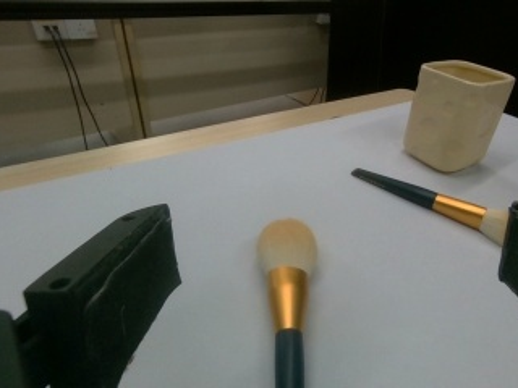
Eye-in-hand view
Under the convention that brightness falls off with distance from the lens in a depth image, which object shows up more dimly, the cup or the gold ferrule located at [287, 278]? the cup
If some code reports x(the gold ferrule) > x(the cup) for this photo, which way across the image, right or left, does its x-axis run? left
Pulling a blind down over this picture from the top, which disappears first: the cup or the gold ferrule? the cup
Suppose a depth-based mist overlay is applied to the picture. Which of the gold ferrule or the cup would be hidden more by the mist? the cup
A vertical partition drawn in the image halfway between the gold ferrule and the cup splits the picture in two. Which part holds the cup: left or right? right
If you read the image row by row starting at the bottom edge, which of the cup or the gold ferrule comes up first? the gold ferrule
